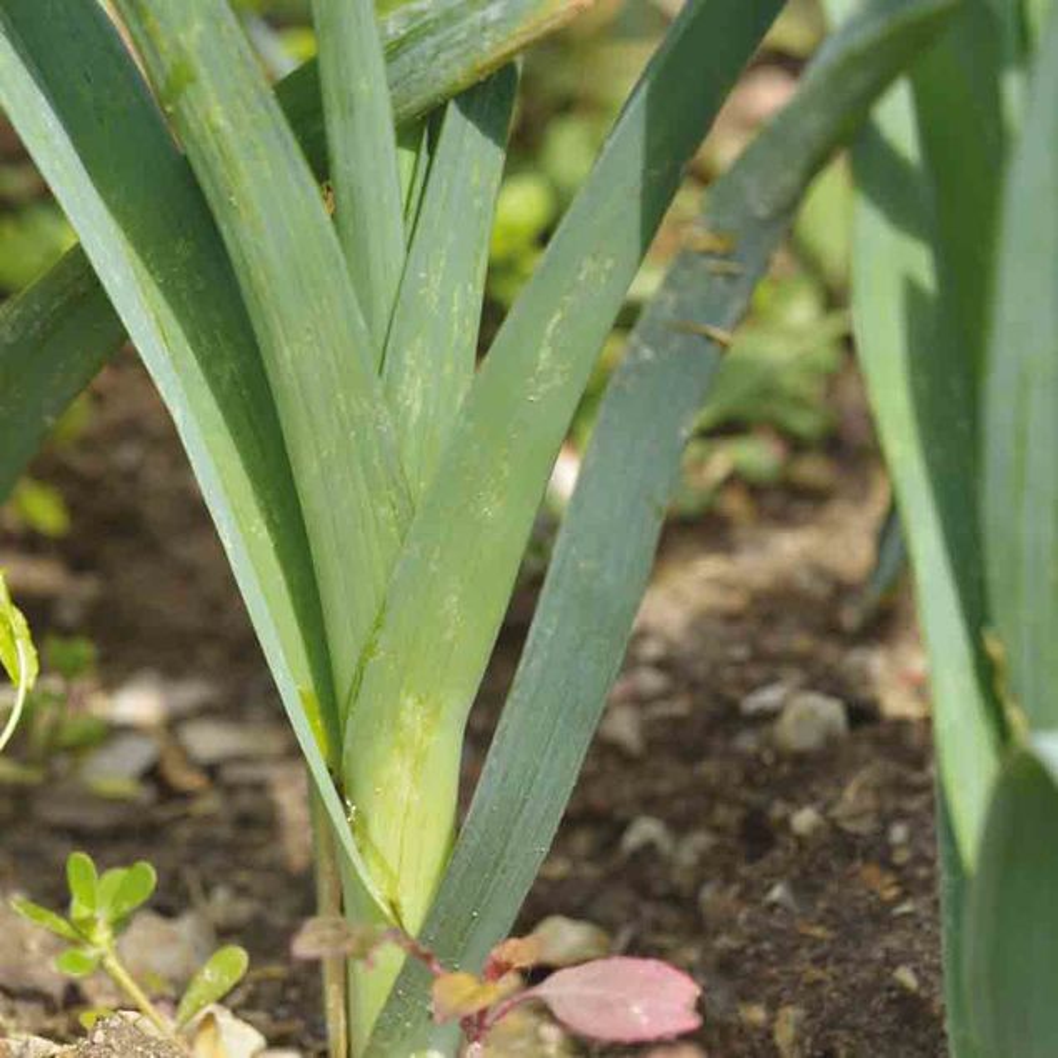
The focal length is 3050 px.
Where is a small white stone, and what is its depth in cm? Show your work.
Pixel: (810, 723)
Endpoints: (773, 735), (847, 710)
Span in pixels = sqrt((847 - 773)**2 + (735 - 710)**2) = 78 px
Physical span ~ 2.2 cm
Depth = focal length * physical span / span in pixels = 3050 * 2.2 / 78 = 86.0 cm
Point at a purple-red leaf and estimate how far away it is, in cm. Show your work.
Pixel: (622, 1000)
Endpoints: (527, 993), (695, 1005)
Span in pixels = sqrt((695 - 527)**2 + (1005 - 993)**2) = 168 px
Physical span ~ 3.5 cm
Depth = focal length * physical span / span in pixels = 3050 * 3.5 / 168 = 63.5 cm
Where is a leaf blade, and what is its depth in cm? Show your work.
Pixel: (450, 274)
Endpoints: (414, 497), (497, 74)
Span in pixels = sqrt((497 - 414)**2 + (497 - 74)**2) = 431 px
Physical span ~ 9.5 cm
Depth = focal length * physical span / span in pixels = 3050 * 9.5 / 431 = 67.2 cm
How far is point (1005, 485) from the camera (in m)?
0.558
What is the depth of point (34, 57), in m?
0.654
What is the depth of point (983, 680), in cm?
61.1
